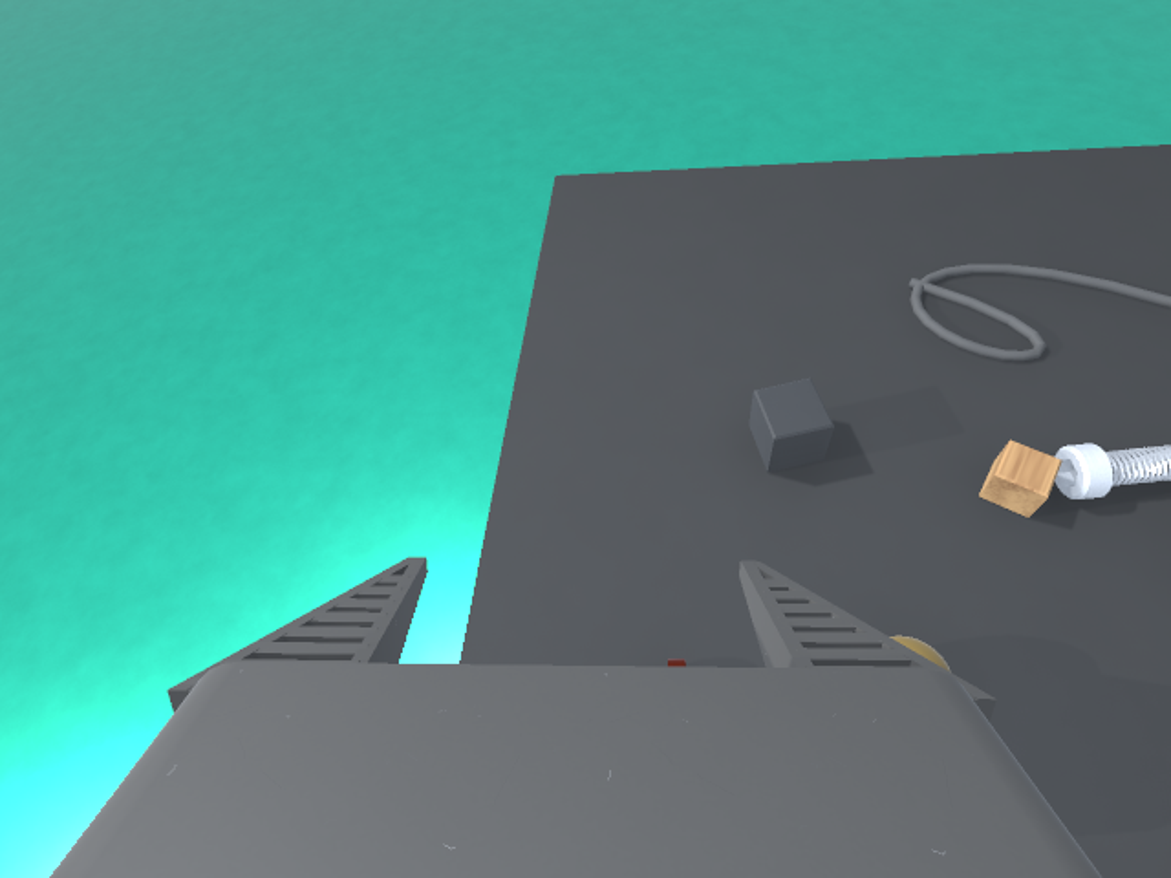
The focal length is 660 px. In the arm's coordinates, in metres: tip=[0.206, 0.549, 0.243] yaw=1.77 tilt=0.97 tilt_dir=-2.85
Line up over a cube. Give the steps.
Cube: pixel (1021, 478)
Where the gripper would land if it went straight down: (635, 720)
Gap right in the image ≈ 0.219 m
Gap up in the image ≈ 0.119 m
Image right, in the arm's axes = (cos(yaw), sin(yaw)) = (cos(1.77), sin(1.77)) = (-0.198, 0.980)
Image up, in the arm's axes = (-sin(yaw), cos(yaw)) = (-0.980, -0.198)
Move = gap right × image right + gap up × image up = 0.219 × (-0.198, 0.980) + 0.119 × (-0.980, -0.198) = (-0.160, 0.191) m
Target = tip + move = (0.206, 0.549) + (-0.160, 0.191) = (0.046, 0.740) m
Distance to move = √((-0.160)² + 0.191²) = 0.249 m
Lined up to begin with (within 0.02 m)? 0.249 ≥ 0.02, so no
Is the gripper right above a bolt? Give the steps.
Bolt: pixel (1109, 469)
Where the gripper would land if it went straight down: (635, 720)
Gap right in the image ≈ 0.264 m
Gap up in the image ≈ 0.121 m
Image right, in the arm's axes = (cos(yaw), sin(yaw)) = (cos(1.77), sin(1.77)) = (-0.198, 0.980)
Image up, in the arm's axes = (-sin(yaw), cos(yaw)) = (-0.980, -0.198)
Move = gap right × image right + gap up × image up = 0.264 × (-0.198, 0.980) + 0.121 × (-0.980, -0.198) = (-0.171, 0.235) m
Target = tip + move = (0.206, 0.549) + (-0.171, 0.235) = (0.035, 0.784) m
Distance to move = √((-0.171)² + 0.235²) = 0.291 m
Lined up (within 0.02 m)? 0.291 ≥ 0.02, so no
